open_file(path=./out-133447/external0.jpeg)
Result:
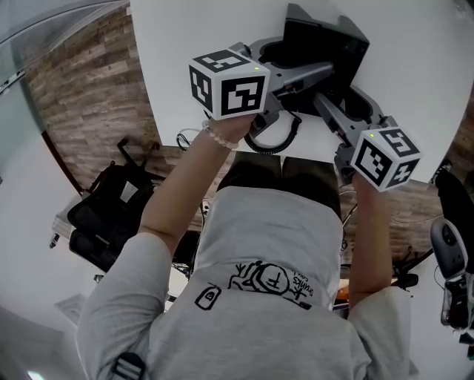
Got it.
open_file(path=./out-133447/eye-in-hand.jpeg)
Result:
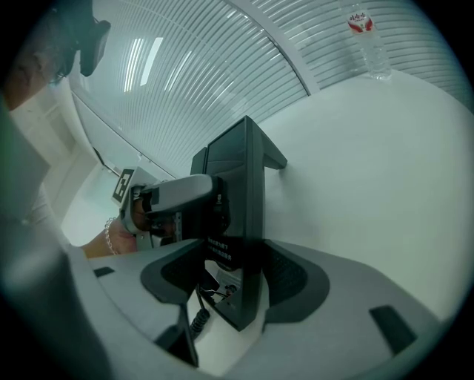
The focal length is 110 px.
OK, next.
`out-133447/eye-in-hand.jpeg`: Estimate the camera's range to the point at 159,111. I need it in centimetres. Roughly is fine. 45 centimeters
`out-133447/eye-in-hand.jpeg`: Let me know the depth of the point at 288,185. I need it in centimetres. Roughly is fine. 17 centimeters
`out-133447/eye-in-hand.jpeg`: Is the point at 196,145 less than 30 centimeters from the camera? no
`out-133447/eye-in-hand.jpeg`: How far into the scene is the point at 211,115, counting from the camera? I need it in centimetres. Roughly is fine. 43 centimeters
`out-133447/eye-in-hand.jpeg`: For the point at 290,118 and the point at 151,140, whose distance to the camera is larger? the point at 151,140
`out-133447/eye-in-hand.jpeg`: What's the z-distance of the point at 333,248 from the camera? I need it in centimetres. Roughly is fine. 9 centimeters
